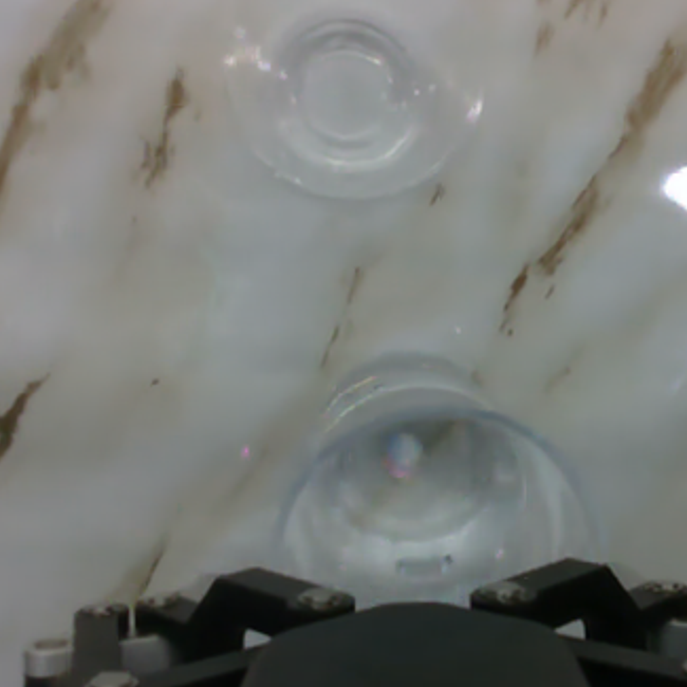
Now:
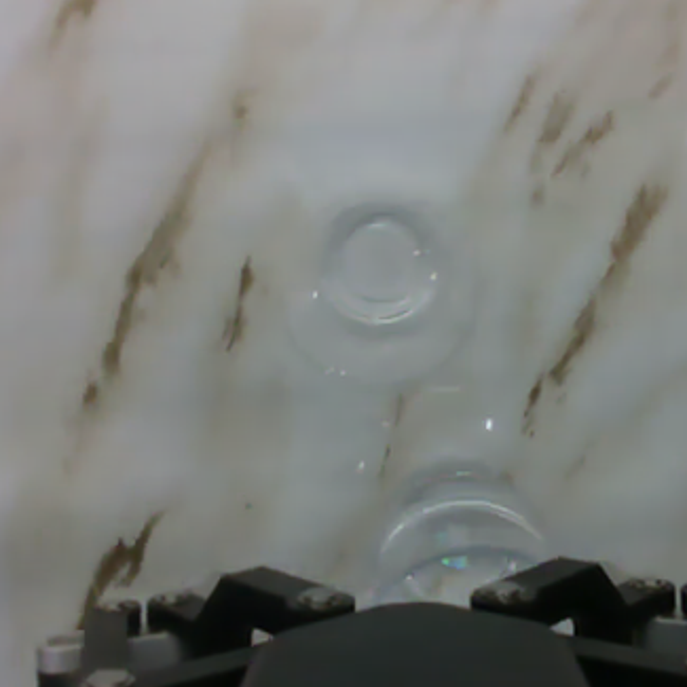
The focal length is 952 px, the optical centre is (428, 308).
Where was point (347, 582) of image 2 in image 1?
[272, 485]
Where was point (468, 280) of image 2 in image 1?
[452, 132]
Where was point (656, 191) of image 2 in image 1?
[685, 49]
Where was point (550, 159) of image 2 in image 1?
out of view
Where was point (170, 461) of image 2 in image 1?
[58, 318]
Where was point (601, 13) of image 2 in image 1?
out of view
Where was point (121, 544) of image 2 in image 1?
out of view
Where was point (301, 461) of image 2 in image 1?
[224, 335]
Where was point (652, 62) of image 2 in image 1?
out of view
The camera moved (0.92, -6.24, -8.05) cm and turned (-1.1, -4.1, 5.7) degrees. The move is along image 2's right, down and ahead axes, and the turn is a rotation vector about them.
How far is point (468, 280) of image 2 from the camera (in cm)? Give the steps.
Same point in image 1: (452, 132)
Lens distortion: small
Without the rotation = (452, 132) rotated by (1.1, 4.1, -5.7) degrees = (502, 107)
Disparity in y = 107 - 280 = -173 px
Pixels from centre = 107 - 308 = -201 px
Depth = (focal length * move down - pixels from centre * move ahead) / disparity = (952 * (-6.24) - (-201) * (-8.05)) / (-173) = (-5940.48 - 1618.05) / (-173) = -7558.53 / (-173) = 43.7 cm
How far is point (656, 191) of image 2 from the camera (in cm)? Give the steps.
Same point in image 1: (685, 49)
Lens distortion: small
Without the rotation = (685, 49) rotated by (1.1, 4.1, -5.7) degrees = (732, -5)
Disparity in y = -5 - 191 = -196 px
Pixels from centre = -5 - 308 = -313 px
Depth = (focal length * move down - pixels from centre * move ahead) / disparity = (952 * (-6.24) - (-313) * (-8.05)) / (-196) = (-5940.48 - 2519.65) / (-196) = -8460.13 / (-196) = 43.2 cm
